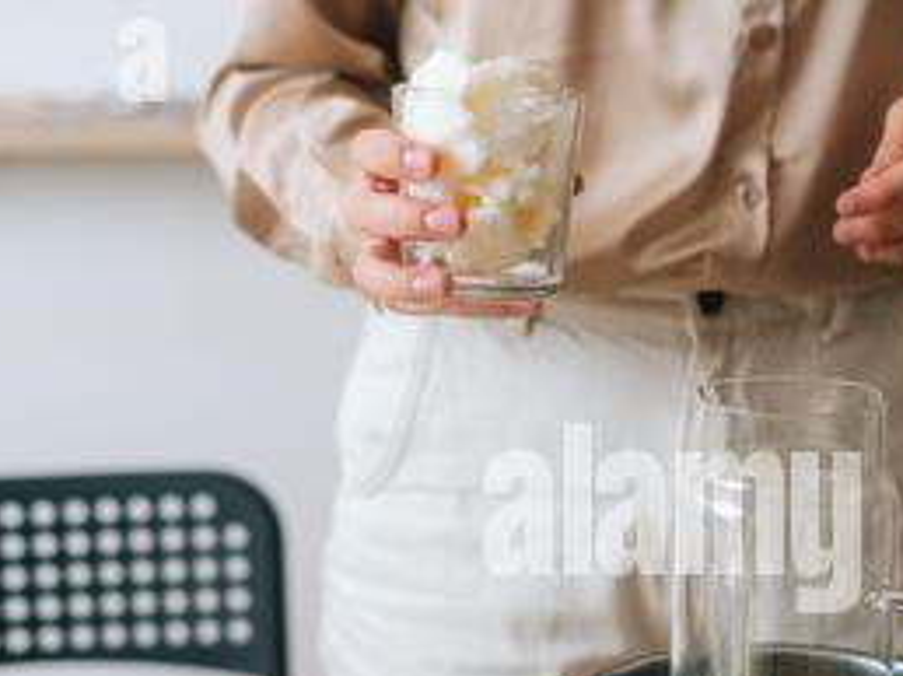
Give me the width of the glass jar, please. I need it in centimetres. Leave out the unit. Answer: 8
